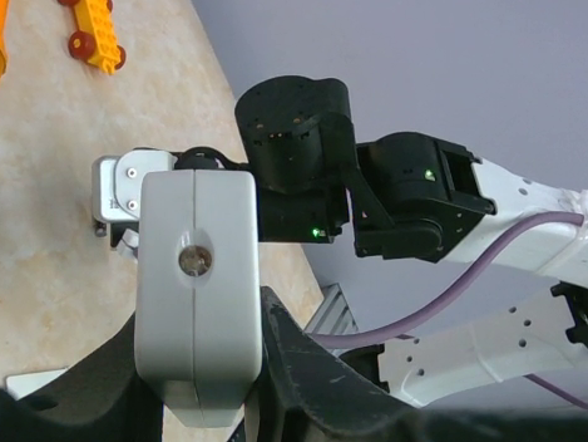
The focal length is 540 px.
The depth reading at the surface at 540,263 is 42 cm.
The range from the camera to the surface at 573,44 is 76 cm.
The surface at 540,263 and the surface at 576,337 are 12 cm apart.
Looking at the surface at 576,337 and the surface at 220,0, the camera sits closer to the surface at 576,337.
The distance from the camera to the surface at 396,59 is 83 cm.
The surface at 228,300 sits 9 cm from the camera.
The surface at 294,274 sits 84 cm from the camera.
